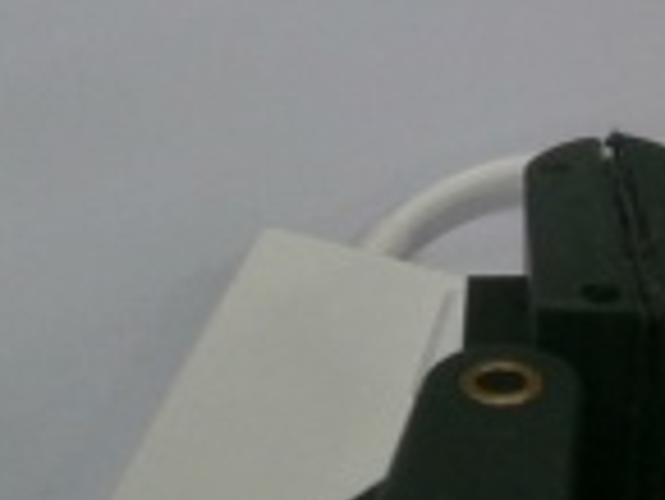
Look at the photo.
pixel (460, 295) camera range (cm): 20.2
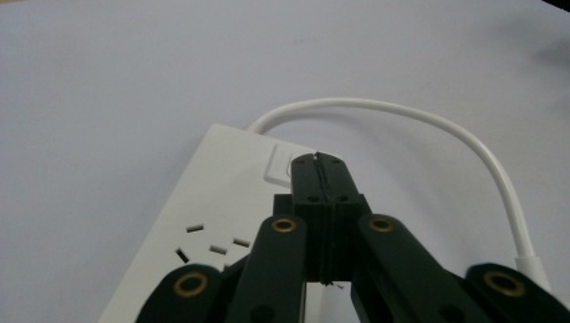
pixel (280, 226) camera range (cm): 7.4
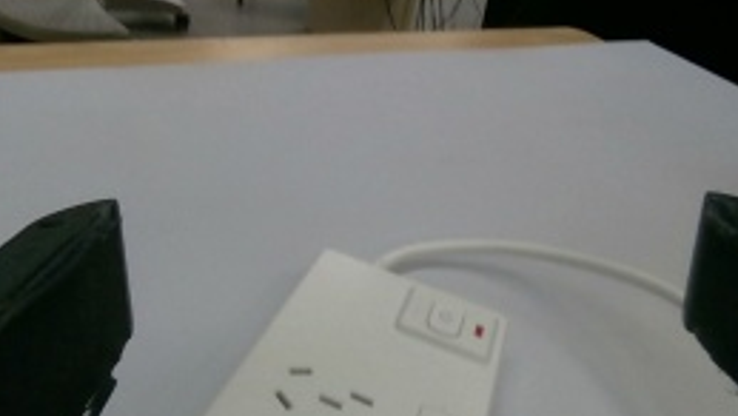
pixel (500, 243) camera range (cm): 31.5
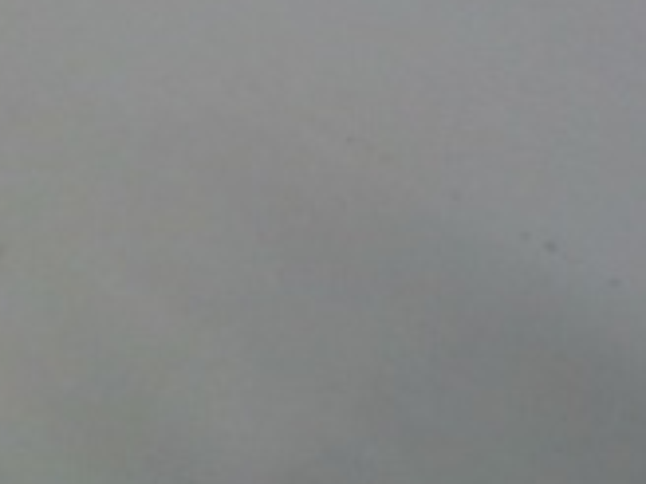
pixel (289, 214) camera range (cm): 18.6
